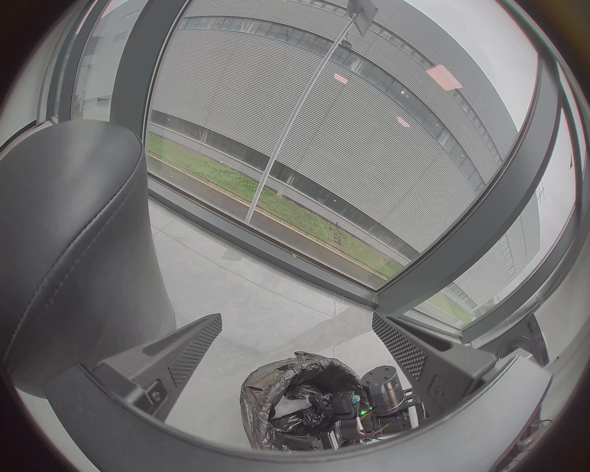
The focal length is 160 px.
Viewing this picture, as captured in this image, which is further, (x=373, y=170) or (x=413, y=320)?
(x=413, y=320)

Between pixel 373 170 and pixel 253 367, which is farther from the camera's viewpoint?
pixel 373 170

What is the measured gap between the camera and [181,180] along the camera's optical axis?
1.912 feet

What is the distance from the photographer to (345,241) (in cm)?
63.1

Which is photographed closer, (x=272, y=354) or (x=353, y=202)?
(x=272, y=354)

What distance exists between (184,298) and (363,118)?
75.3cm

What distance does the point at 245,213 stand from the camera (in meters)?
0.631

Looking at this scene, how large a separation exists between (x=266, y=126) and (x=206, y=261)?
1.628 feet

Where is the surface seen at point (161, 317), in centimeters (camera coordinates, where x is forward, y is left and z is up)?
(19.8, 22.4, -13.5)

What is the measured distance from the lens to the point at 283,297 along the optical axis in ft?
1.858

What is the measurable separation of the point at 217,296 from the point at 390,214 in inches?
26.07

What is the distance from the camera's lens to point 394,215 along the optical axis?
0.533m

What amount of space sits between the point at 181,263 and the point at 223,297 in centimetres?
18.4

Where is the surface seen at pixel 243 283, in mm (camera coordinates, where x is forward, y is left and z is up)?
(530, 180, -165)

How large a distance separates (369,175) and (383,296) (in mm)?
596

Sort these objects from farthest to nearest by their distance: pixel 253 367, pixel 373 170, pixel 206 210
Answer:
1. pixel 206 210
2. pixel 373 170
3. pixel 253 367

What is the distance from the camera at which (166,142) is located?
0.489 meters

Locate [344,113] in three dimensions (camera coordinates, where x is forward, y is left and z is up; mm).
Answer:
(381, -143, 361)

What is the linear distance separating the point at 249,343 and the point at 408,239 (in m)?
0.698

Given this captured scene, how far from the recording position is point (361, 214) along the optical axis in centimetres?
55.3

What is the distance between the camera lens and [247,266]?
1.925ft

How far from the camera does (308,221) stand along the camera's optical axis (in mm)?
606

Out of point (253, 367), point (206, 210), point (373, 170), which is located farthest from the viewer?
point (206, 210)
